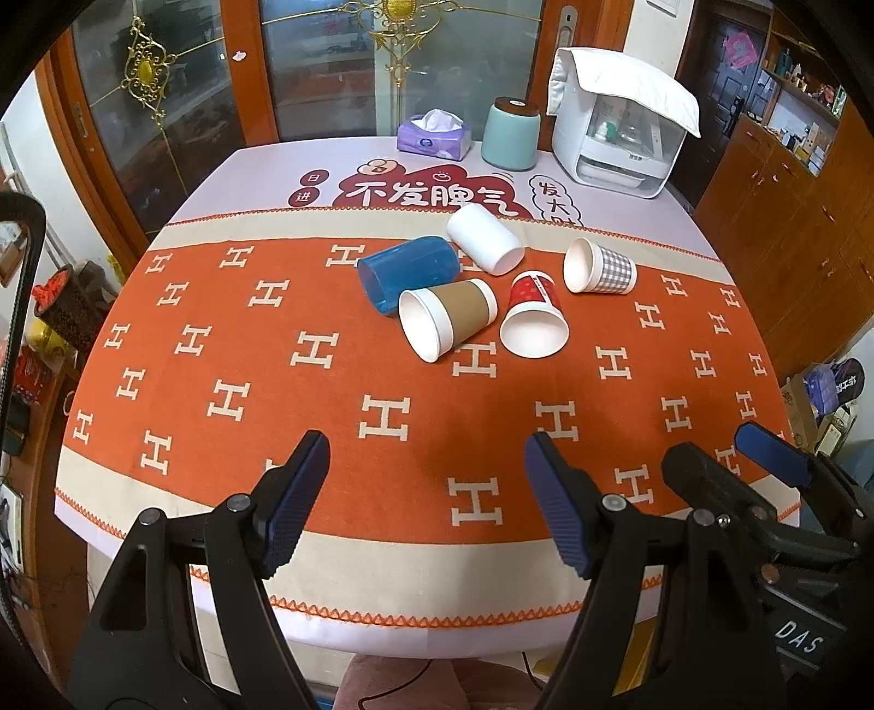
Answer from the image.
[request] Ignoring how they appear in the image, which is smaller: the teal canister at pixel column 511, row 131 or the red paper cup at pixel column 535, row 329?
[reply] red paper cup
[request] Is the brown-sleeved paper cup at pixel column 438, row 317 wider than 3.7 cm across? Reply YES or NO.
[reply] YES.
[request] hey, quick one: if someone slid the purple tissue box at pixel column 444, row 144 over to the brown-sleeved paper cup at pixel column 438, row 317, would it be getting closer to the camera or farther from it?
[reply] closer
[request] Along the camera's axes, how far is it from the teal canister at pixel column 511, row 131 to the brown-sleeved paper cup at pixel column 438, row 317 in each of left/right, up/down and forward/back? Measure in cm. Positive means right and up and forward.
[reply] (-14.7, -37.6, -21.7)
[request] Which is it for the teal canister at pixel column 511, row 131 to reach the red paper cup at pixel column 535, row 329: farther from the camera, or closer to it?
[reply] closer
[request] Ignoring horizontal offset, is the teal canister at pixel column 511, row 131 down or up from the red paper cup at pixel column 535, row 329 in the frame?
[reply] up
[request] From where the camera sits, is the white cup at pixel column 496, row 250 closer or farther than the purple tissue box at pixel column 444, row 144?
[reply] closer
